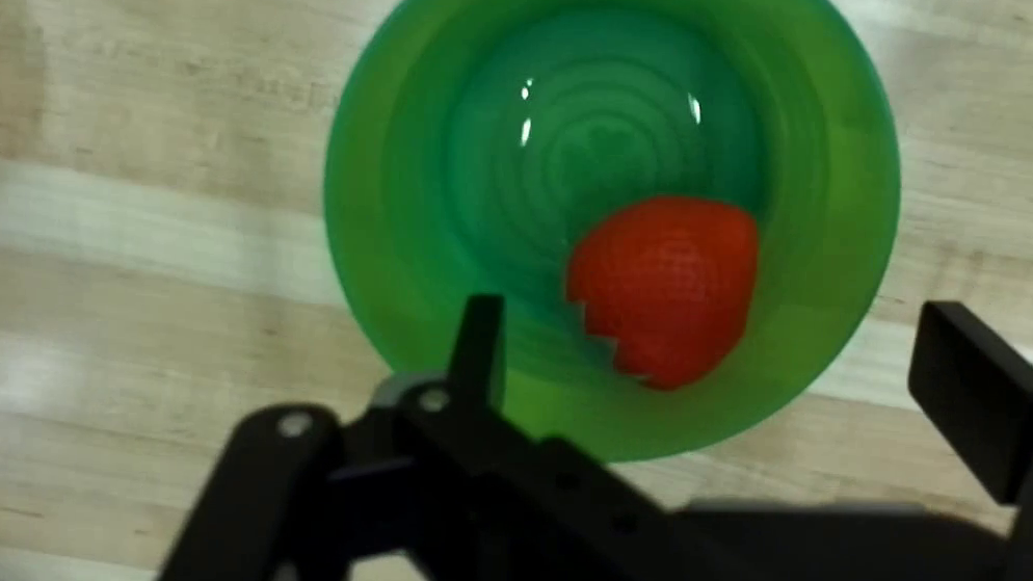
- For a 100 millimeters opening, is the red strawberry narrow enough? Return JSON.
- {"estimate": true}
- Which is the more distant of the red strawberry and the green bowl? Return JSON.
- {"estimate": "green bowl"}
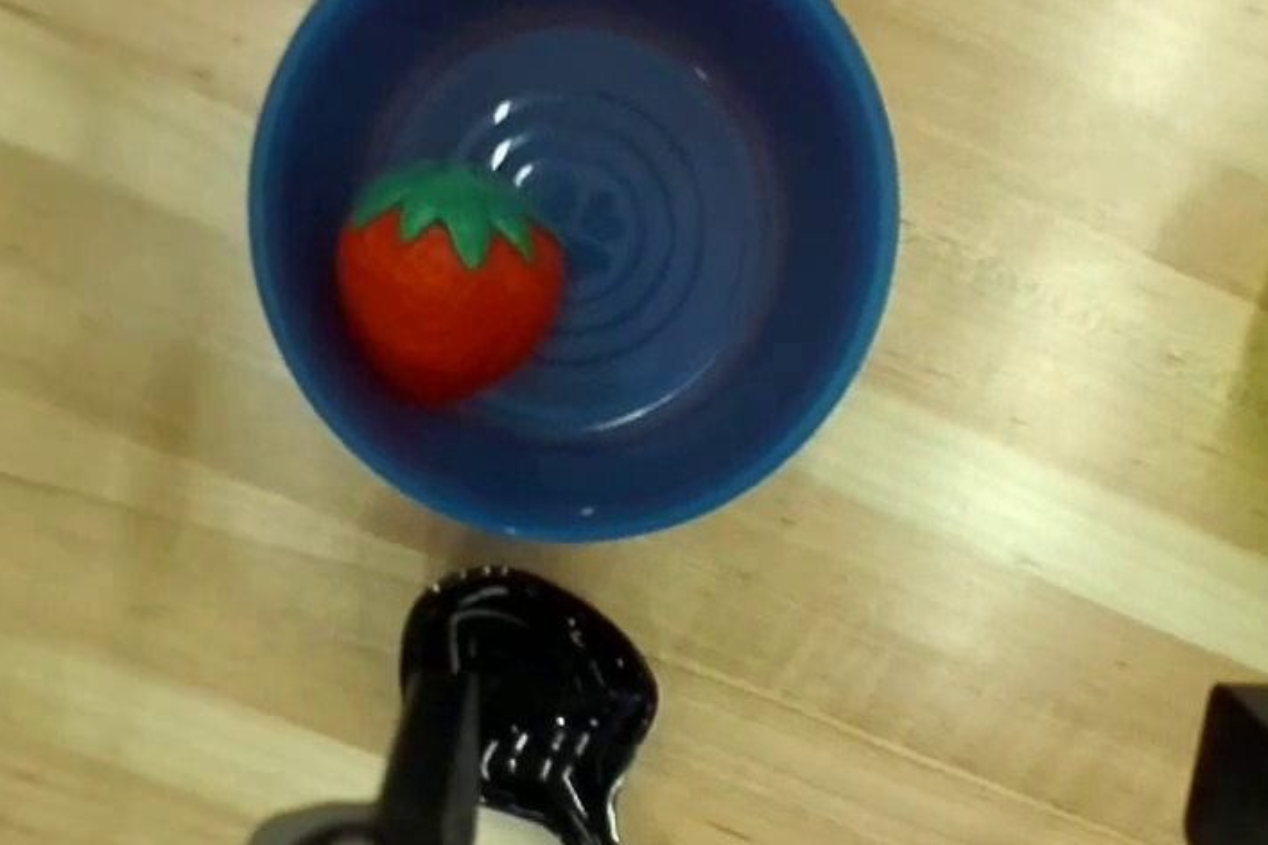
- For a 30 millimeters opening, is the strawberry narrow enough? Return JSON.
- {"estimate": false}
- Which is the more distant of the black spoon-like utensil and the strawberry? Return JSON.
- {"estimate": "black spoon-like utensil"}
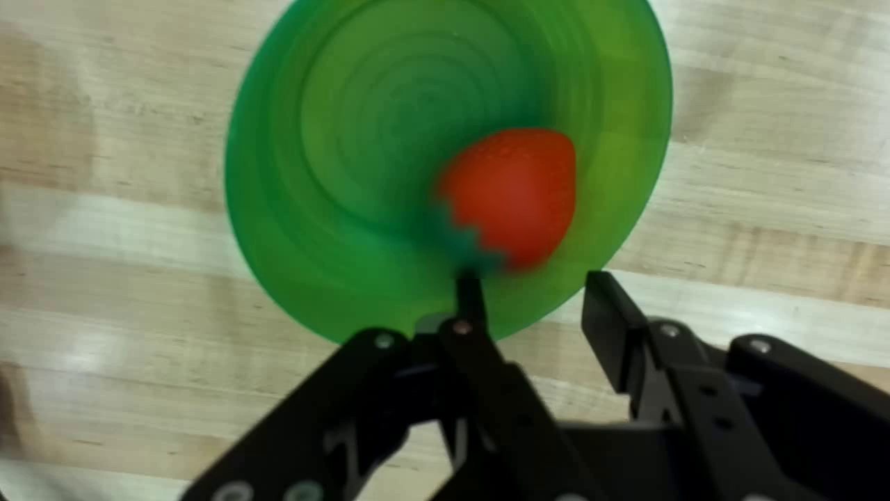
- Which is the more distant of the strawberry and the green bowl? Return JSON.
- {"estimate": "green bowl"}
